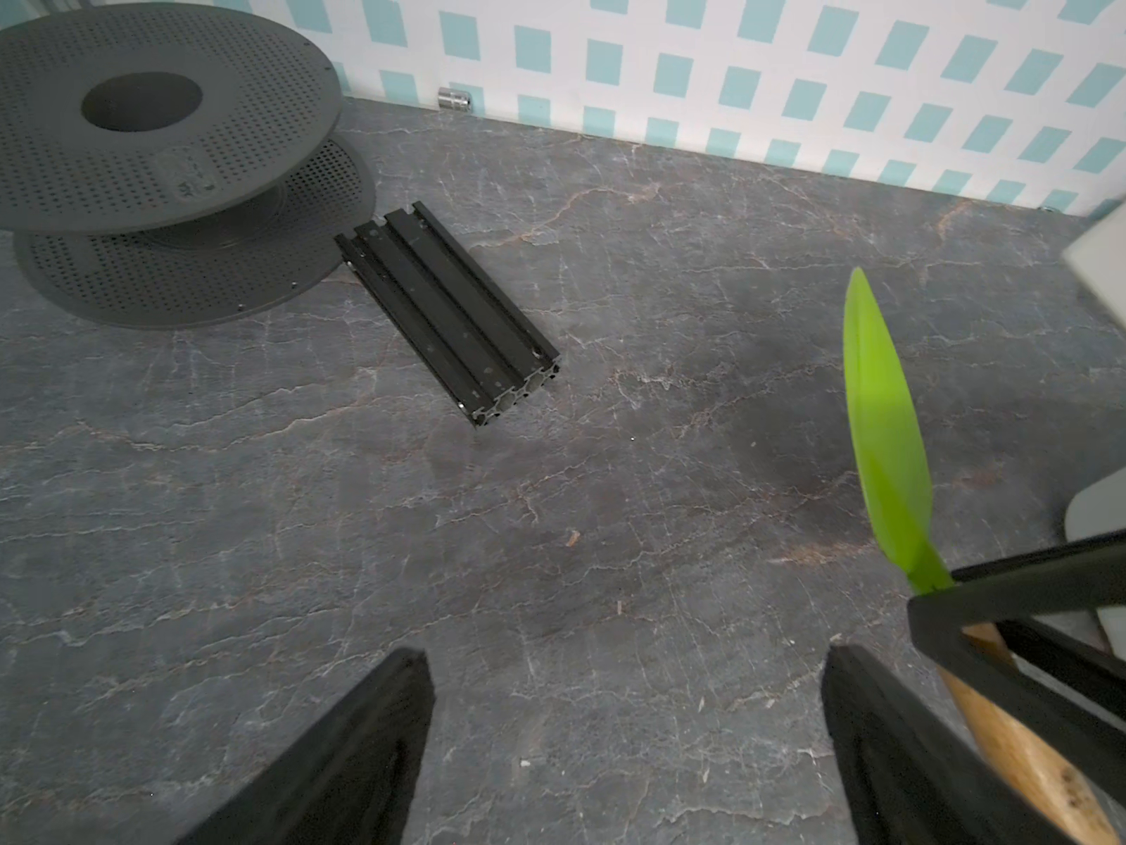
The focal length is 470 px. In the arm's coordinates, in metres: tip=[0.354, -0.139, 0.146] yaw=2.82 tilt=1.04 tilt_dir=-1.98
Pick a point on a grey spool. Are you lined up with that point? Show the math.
Grey spool: at (207, 271)
Going straight down, the gripper lands at: (576, 704)
Gap right in the image: about -0.233 m
Gap up in the image: about 0.212 m
Image right, in the arm's axes = (cos(yaw), sin(yaw)) = (cos(2.82), sin(2.82)) = (-0.949, 0.316)
Image up, in the arm's axes = (-sin(yaw), cos(yaw)) = (-0.316, -0.949)
Move = gap right * image right + gap up * image up = -0.233 * (-0.949, 0.316) + 0.212 * (-0.316, -0.949) = (0.154, -0.275) m
Goal = tip + move = (0.354, -0.139) + (0.154, -0.275) = (0.508, -0.414) m
Length of the move = sqrt(0.154^2 + (-0.275)^2) = 0.315 m
Lined up (within 0.02 m)? 0.315 >= 0.02, so no
